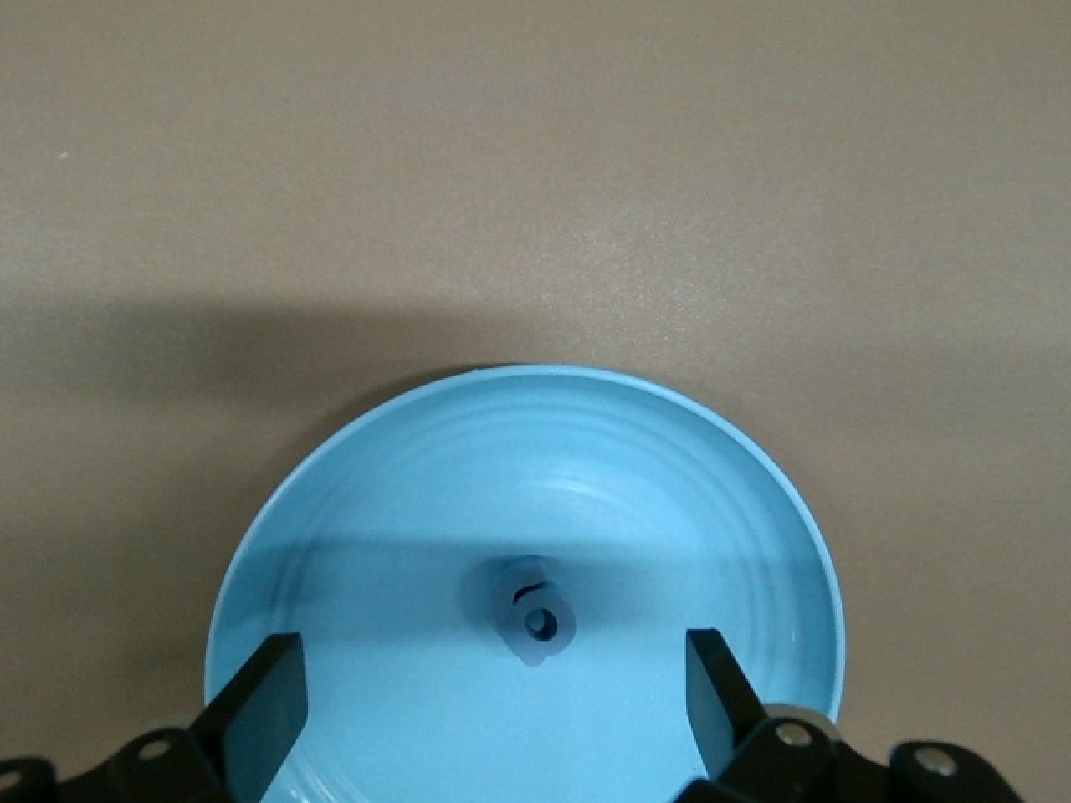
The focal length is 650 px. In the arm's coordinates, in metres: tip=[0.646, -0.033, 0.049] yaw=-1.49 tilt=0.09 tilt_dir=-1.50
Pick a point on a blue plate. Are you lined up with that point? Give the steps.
Blue plate: pixel (302, 552)
Where the gripper would land: (491, 567)
Offset right in the picture ≈ -0.058 m
Offset up in the picture ≈ 0.011 m
Picture right, in the arm's axes = (cos(yaw), sin(yaw)) = (cos(-1.49), sin(-1.49)) = (0.081, -0.997)
Picture up, in the arm's axes = (-sin(yaw), cos(yaw)) = (0.997, 0.081)
Move = offset right · picture right + offset up · picture up = -0.058 · (0.081, -0.997) + 0.011 · (0.997, 0.081) = (0.006, 0.059) m
Target = tip + move = (0.646, -0.033) + (0.006, 0.059) = (0.652, 0.026) m
Length of the move = √(0.006² + 0.059²) = 0.059 m
Lined up (within 0.02 m)? 0.059 ≥ 0.02, so no
